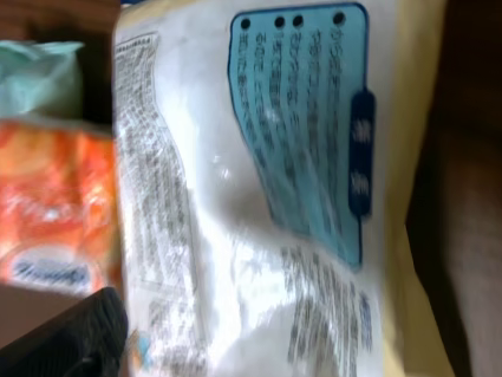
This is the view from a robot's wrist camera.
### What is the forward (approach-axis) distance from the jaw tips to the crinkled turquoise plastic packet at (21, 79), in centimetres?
Looks like 9.6 centimetres.

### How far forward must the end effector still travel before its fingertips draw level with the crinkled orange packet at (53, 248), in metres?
Around 0.060 metres to go.

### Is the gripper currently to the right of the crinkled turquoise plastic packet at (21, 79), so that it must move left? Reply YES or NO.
YES

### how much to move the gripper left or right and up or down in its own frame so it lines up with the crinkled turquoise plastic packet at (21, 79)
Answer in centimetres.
It's 12.6 centimetres left and 3.8 centimetres up in the gripper's frame.

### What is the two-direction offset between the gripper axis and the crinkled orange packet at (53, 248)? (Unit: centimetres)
The sideways and vertical offset from the gripper's axis to the crinkled orange packet at (53, 248) is 10.7 centimetres left and 2.5 centimetres down.

